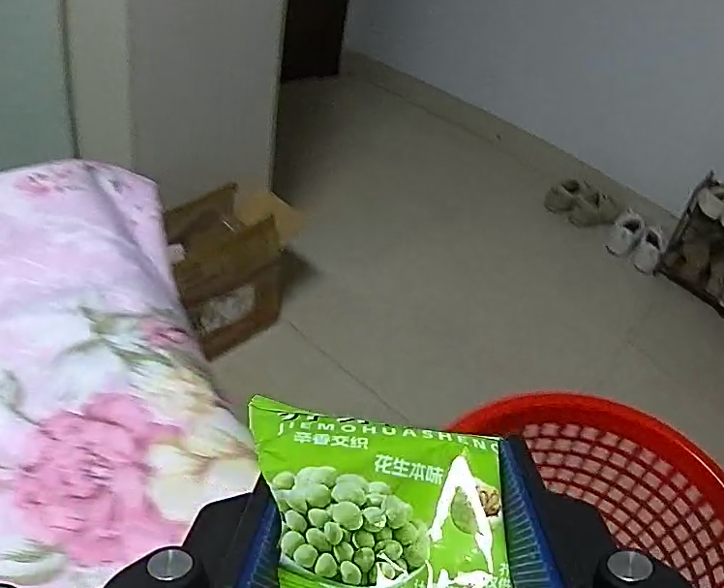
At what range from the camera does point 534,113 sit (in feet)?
6.436

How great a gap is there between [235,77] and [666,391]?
1.153 meters

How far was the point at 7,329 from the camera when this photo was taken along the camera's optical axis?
272 millimetres

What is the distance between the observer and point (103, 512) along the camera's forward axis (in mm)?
209

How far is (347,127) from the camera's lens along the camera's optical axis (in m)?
2.019

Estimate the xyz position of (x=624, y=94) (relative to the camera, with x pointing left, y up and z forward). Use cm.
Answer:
(-82.4, 63.8, 168.8)

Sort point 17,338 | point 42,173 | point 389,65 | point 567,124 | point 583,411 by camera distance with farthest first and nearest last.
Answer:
point 389,65
point 567,124
point 42,173
point 583,411
point 17,338

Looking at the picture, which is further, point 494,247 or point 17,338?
point 494,247

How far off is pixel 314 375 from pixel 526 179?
1114 mm

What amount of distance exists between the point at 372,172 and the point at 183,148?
0.853 meters

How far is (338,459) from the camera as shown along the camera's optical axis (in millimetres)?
110

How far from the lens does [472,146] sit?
2034mm

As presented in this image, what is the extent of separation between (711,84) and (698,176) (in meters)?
0.299

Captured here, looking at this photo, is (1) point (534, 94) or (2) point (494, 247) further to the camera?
(1) point (534, 94)

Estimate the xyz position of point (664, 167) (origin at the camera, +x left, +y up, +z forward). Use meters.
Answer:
(-0.956, 0.410, 1.697)

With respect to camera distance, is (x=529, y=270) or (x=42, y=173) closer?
(x=42, y=173)

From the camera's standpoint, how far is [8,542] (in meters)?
0.190

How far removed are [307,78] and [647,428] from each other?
2262mm

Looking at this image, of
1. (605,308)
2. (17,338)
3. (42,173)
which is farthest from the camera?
(605,308)

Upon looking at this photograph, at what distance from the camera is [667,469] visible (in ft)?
0.988

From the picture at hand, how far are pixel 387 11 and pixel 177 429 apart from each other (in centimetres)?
227.4

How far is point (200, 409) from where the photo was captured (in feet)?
0.850

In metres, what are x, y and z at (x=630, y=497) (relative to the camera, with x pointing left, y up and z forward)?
(-0.162, -0.123, 0.322)
